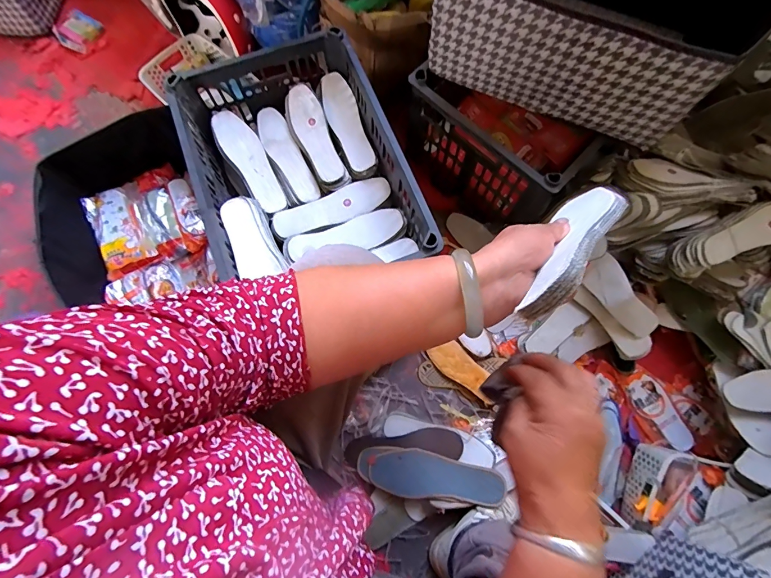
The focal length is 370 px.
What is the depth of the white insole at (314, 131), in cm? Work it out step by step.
Edge pixels: (292, 86), (335, 189)
True size ≈ 22.0 cm
Size in the image = sqrt((335 - 292)^2 + (189 - 86)^2) = 112 px
Depth = focal length * true size / size in the image = 370 * 22.0 / 112 = 72.7 cm
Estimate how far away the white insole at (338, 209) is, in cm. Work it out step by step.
Edge pixels: (273, 233), (390, 186)
True size ≈ 24.3 cm
Size in the image = sqrt((390 - 273)^2 + (233 - 186)^2) = 126 px
Depth = focal length * true size / size in the image = 370 * 24.3 / 126 = 71.4 cm
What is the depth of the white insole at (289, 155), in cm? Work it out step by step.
Edge pixels: (262, 108), (309, 202)
True size ≈ 21.1 cm
Size in the image = sqrt((309 - 262)^2 + (202 - 108)^2) = 105 px
Depth = focal length * true size / size in the image = 370 * 21.1 / 105 = 74.4 cm
